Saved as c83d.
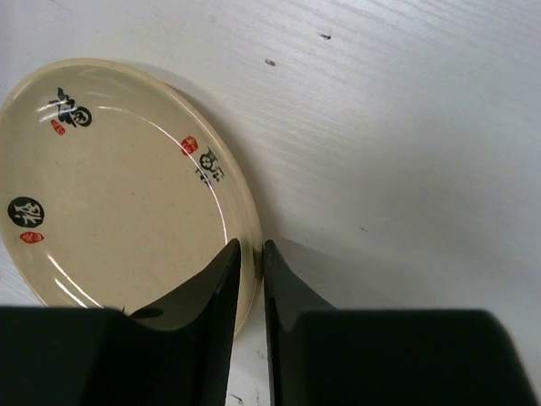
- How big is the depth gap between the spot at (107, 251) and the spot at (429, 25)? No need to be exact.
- 3 inches
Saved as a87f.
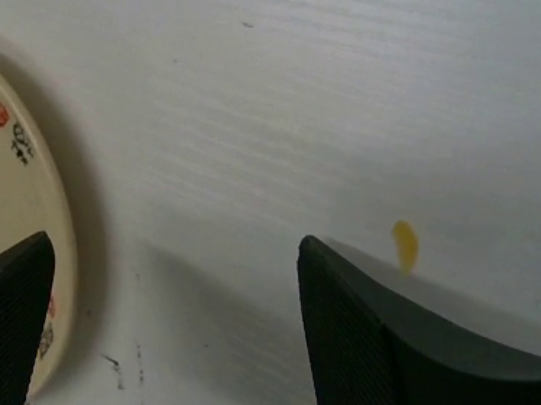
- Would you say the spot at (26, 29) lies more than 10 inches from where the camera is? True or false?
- false
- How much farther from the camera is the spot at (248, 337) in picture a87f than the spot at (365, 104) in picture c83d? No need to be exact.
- 2 inches
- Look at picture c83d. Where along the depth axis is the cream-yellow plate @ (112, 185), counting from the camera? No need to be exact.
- 7 inches
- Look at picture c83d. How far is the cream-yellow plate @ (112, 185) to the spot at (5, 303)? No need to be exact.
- 6 inches
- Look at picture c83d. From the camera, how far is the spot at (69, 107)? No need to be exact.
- 6 inches
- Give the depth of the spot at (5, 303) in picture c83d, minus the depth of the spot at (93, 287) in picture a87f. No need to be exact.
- 2 inches
